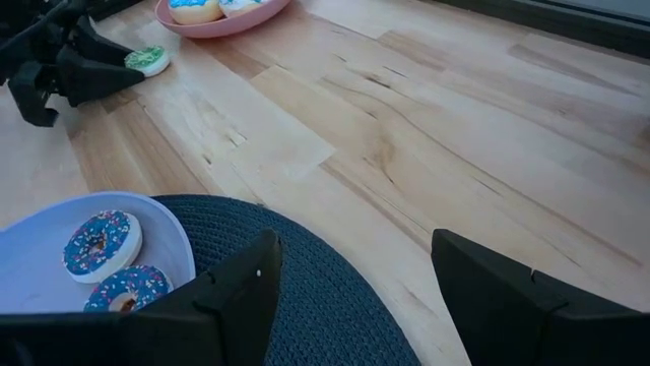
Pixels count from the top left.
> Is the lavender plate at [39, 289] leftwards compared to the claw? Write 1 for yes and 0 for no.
1
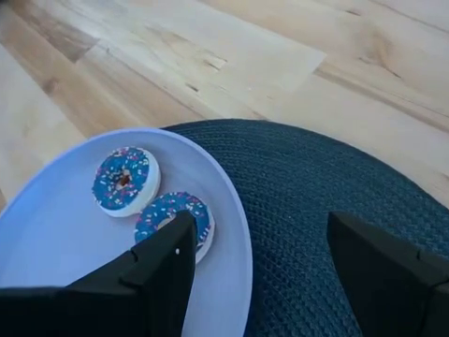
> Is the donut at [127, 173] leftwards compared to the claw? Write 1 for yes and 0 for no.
1
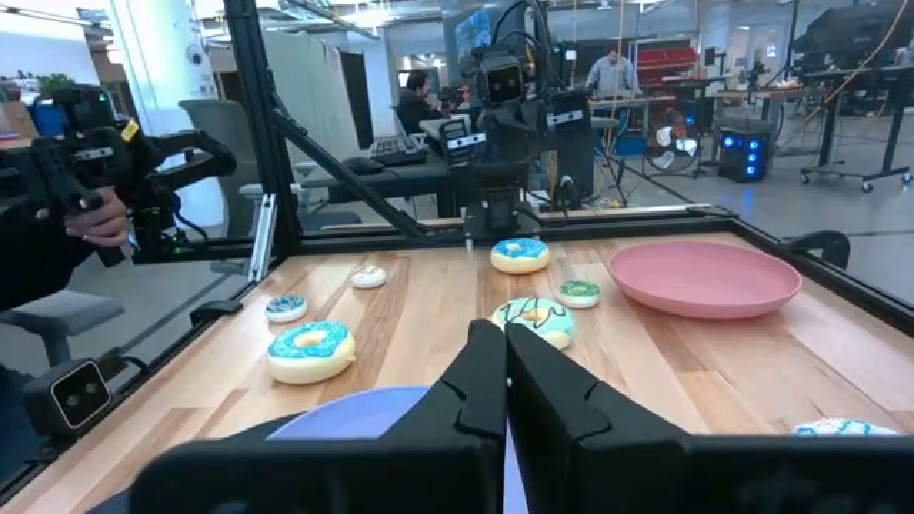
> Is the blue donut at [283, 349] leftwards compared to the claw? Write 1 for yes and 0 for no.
1
